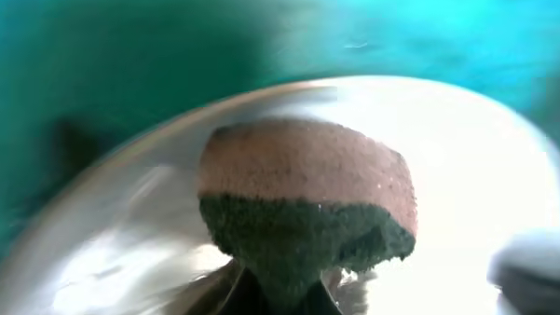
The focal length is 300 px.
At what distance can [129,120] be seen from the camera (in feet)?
0.272

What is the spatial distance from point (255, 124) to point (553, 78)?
0.334 ft

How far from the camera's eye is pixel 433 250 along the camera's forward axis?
0.118 meters

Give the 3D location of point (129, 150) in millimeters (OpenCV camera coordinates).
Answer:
(-43, -2, 87)

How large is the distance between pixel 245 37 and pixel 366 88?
39 mm

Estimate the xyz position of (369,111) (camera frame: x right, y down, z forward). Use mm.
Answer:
(28, -14, 95)

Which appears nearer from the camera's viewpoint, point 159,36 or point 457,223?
point 159,36

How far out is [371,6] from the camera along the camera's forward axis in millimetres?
82

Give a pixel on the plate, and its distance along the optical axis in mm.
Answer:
(464, 174), 109 mm

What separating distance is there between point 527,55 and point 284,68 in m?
0.080

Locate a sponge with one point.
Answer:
[305, 202]

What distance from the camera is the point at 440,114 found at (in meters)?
0.100

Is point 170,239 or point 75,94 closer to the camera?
point 75,94

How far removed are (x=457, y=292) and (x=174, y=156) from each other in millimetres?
126

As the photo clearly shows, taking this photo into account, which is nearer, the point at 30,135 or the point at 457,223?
the point at 30,135

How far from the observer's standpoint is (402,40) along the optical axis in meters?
0.089

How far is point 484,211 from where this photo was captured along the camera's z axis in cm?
11.5

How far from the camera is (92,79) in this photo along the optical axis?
0.076m

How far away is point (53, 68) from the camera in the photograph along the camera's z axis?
73 mm
